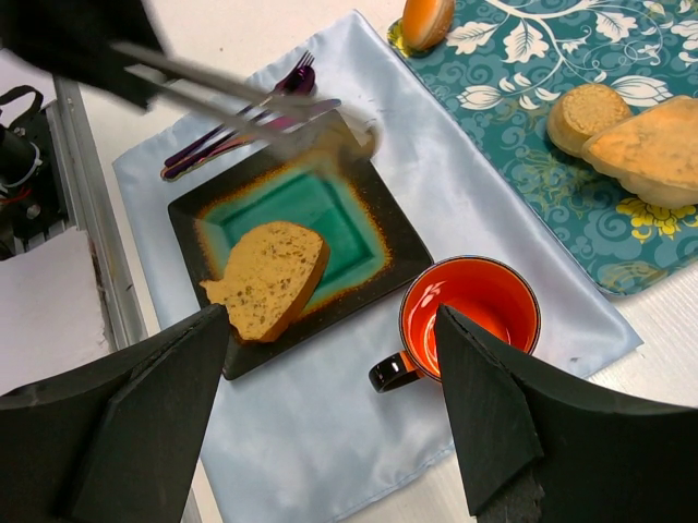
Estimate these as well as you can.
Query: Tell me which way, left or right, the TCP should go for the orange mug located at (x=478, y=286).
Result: It's right for the orange mug located at (x=478, y=286).
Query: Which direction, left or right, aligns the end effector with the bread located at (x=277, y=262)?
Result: Left, no doubt.
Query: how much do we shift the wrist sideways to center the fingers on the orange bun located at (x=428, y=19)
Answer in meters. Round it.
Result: About 0.08 meters right.
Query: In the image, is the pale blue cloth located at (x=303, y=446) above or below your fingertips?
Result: In the image, the pale blue cloth located at (x=303, y=446) is below the fingertips.
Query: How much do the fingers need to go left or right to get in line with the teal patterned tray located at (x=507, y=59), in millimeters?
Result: Estimate: 168 millimeters right.
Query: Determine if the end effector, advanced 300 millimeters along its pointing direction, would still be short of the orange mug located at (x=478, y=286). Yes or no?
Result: No
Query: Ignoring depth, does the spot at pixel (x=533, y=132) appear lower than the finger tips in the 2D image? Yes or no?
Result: No.
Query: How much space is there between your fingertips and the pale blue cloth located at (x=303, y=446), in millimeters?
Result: About 245 millimeters straight-line.
